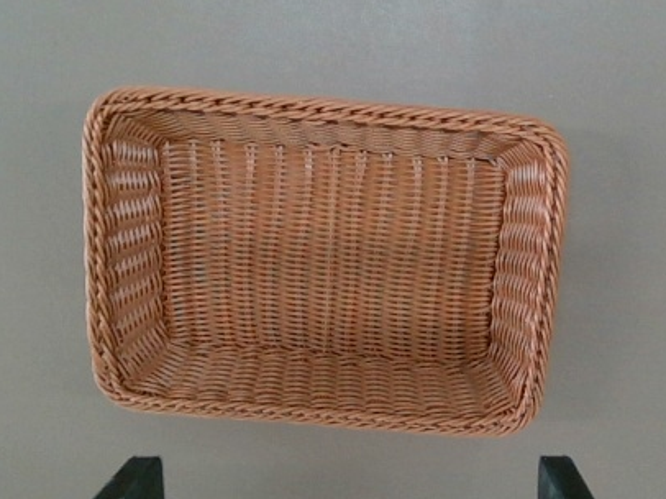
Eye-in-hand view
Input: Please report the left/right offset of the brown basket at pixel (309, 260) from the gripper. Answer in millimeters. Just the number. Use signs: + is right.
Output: -58
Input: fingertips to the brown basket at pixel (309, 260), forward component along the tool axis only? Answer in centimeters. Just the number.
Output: 35.4
